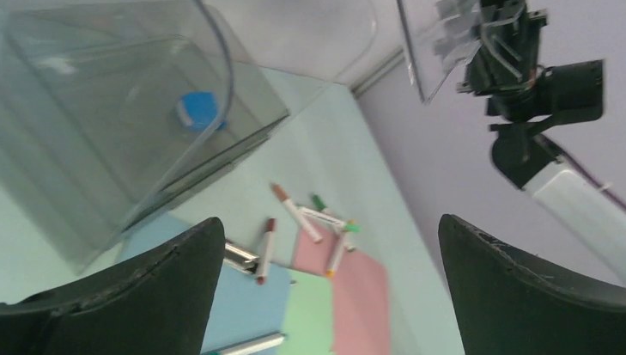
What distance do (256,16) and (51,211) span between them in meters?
0.437

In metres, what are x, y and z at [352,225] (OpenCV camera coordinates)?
(0.072, 0.087, 0.663)

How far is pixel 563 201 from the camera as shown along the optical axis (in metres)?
0.412

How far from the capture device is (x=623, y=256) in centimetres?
38.4

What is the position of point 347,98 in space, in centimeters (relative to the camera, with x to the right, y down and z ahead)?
(9.0, -20.4, 94.9)

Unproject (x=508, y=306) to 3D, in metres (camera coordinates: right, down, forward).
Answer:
(0.048, 0.032, 0.087)

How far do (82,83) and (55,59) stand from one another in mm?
33

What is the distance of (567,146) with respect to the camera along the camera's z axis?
0.700 metres

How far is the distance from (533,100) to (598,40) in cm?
39.6

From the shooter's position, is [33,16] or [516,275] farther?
[33,16]

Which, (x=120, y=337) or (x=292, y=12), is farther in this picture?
(x=292, y=12)

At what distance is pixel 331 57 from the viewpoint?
0.824 m

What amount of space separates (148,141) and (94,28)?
0.117 meters

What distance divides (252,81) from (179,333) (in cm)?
40.9

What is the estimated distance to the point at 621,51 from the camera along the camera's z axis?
2.082ft

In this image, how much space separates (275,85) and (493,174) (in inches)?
20.18

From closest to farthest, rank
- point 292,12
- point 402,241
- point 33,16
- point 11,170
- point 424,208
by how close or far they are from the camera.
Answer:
point 33,16, point 11,170, point 292,12, point 402,241, point 424,208

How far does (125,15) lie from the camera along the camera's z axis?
382 millimetres

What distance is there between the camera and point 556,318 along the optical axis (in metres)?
0.067

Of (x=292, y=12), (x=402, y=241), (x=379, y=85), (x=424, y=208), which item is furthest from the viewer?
(x=379, y=85)

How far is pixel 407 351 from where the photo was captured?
2.132 feet

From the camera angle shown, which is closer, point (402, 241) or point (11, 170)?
point (11, 170)

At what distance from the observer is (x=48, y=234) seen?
0.373 m
